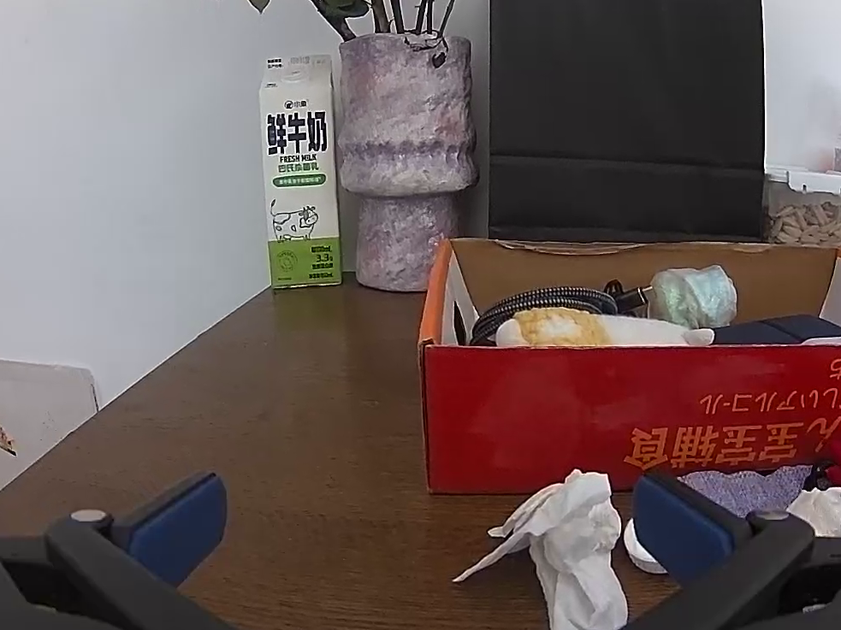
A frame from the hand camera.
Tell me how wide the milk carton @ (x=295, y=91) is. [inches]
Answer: 2.8 in
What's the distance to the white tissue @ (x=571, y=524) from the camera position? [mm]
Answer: 201 mm
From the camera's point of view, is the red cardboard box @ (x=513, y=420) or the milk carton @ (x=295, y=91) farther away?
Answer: the milk carton
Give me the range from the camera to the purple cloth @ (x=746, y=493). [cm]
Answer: 24.4 cm
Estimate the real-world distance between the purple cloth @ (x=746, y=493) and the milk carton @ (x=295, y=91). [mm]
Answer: 524 mm
